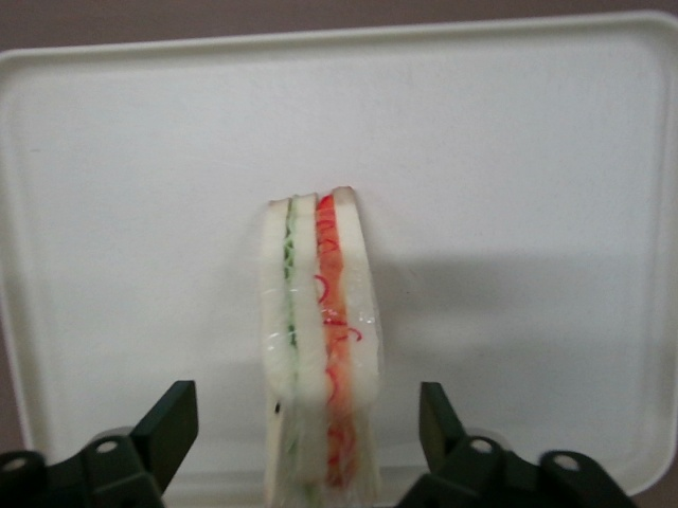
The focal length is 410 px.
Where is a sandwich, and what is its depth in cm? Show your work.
Pixel: (318, 307)
Edges: (262, 350), (381, 346)
Apparent size = sqrt((381 - 262)^2 + (350 - 346)^2) = 119 px
Actual size ≈ 4.7 cm
Depth = focal length * actual size / apparent size = 410 * 4.7 / 119 = 16.2 cm
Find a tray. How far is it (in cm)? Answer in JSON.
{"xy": [529, 159], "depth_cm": 22.1}
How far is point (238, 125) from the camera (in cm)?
22.0
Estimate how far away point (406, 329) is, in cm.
23.6
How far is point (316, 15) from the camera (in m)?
0.21
